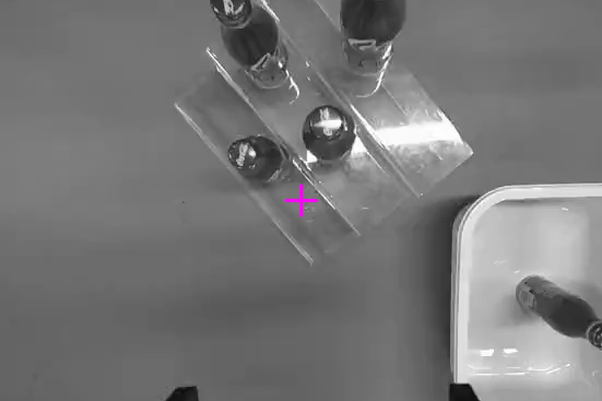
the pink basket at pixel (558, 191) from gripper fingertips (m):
0.404
